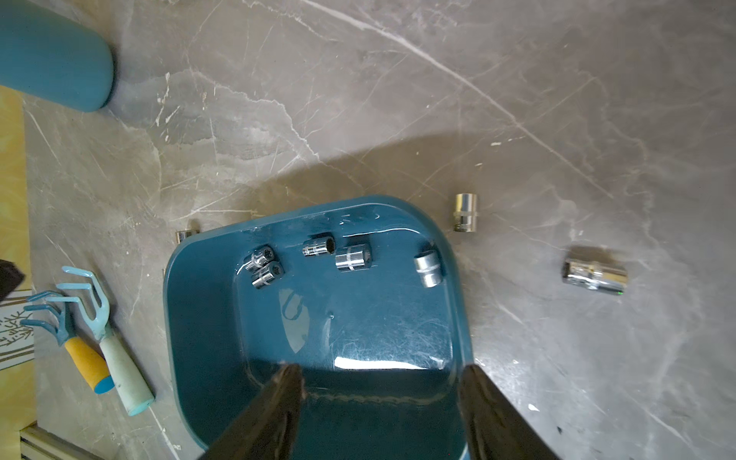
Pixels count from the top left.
farther one between point (248, 76) and point (361, 45):
point (248, 76)
point (126, 373) depth estimate (centimeters):
32.6
closer to camera (point (540, 96) vs point (260, 257)):
point (540, 96)
point (248, 76) / point (361, 45) distance (centimeters):
12.8
lens-to-point (225, 386) distance (centimeters):
24.5
real distance point (126, 373) to point (225, 386) (centimeters):
19.2
